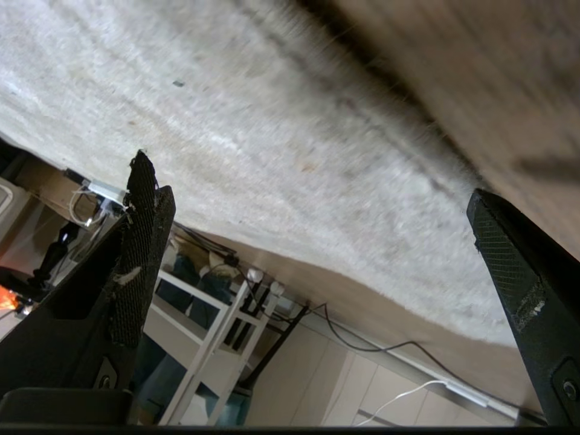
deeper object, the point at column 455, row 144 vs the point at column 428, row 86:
point at column 455, row 144
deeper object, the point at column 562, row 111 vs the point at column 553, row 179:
point at column 553, row 179
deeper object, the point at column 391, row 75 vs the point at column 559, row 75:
point at column 391, row 75
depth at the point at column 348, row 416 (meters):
2.836
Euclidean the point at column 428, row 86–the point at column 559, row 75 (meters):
0.033
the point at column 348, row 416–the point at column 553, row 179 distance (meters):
3.101
